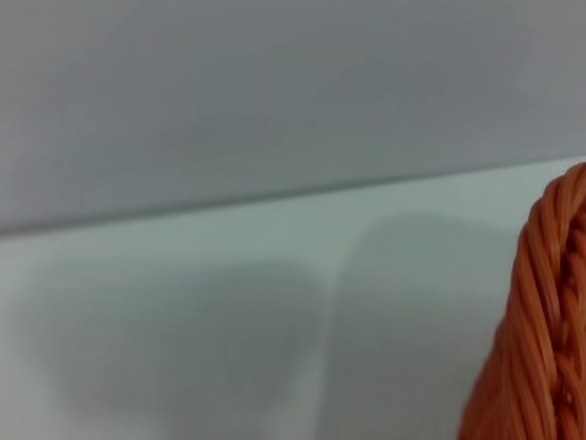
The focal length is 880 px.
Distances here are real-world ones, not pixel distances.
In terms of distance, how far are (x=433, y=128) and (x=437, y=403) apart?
0.099 m

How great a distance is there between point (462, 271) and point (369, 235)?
37mm

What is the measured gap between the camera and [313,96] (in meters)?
0.301

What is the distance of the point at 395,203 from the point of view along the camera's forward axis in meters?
0.347

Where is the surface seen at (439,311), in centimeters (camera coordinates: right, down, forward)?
(5.3, 3.4, 32.5)

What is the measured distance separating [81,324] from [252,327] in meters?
0.061

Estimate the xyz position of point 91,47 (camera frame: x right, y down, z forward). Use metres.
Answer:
(-0.061, -0.052, 0.265)

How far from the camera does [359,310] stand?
1.062ft

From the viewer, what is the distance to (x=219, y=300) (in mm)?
324

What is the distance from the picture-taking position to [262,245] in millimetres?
335

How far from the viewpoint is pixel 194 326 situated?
31.8 centimetres

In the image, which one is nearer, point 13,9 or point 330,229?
point 13,9

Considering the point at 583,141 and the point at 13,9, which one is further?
the point at 583,141

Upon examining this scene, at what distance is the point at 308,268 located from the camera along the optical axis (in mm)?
331

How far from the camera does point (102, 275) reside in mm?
326

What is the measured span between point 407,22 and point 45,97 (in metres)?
0.118

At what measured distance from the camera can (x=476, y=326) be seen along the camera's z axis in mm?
323

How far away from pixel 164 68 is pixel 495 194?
14.5 centimetres

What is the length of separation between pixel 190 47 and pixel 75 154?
0.063 metres

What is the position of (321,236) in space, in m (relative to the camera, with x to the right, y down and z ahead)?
(0.011, 0.006, 0.338)
